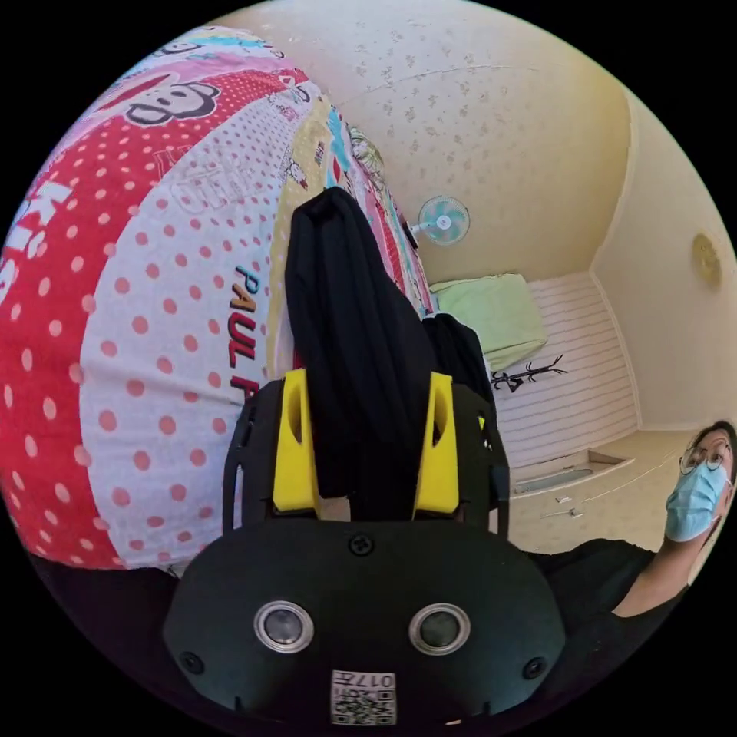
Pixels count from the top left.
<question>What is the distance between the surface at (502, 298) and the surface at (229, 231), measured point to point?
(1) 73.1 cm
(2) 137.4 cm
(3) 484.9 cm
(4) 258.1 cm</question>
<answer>4</answer>
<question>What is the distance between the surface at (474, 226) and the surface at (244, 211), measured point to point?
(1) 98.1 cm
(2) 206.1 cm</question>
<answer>2</answer>
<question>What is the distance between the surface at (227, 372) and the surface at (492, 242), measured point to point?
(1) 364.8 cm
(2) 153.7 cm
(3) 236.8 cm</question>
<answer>3</answer>
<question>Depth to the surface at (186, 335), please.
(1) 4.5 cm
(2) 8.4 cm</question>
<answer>2</answer>
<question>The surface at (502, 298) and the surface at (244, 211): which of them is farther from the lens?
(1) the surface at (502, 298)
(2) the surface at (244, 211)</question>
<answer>1</answer>
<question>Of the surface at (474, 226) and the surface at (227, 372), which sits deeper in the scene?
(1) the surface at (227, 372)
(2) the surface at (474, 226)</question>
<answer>2</answer>
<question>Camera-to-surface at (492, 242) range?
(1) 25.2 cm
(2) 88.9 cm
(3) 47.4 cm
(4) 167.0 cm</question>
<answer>4</answer>
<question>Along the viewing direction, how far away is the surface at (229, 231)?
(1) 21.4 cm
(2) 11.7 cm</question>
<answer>2</answer>
